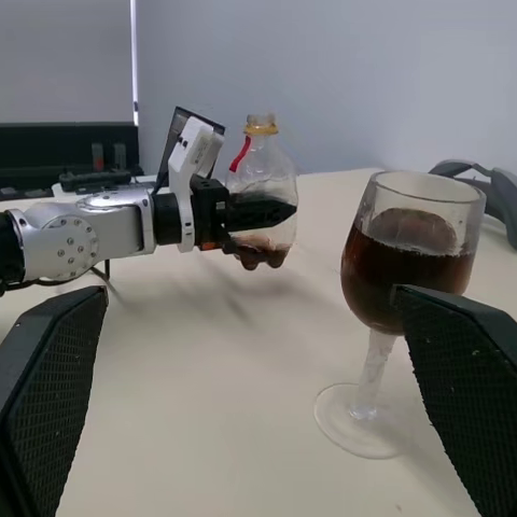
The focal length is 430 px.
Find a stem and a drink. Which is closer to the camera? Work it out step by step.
Stem: pixel (362, 409), depth ≈ 31.5 cm
Drink: pixel (408, 247), depth ≈ 21.5 cm
Depths: 21.5 < 31.5
Closer to the camera: drink
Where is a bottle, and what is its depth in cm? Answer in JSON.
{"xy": [262, 172], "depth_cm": 39.3}
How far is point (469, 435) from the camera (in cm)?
7.5
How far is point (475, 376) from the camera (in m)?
0.073
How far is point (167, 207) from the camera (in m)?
0.377
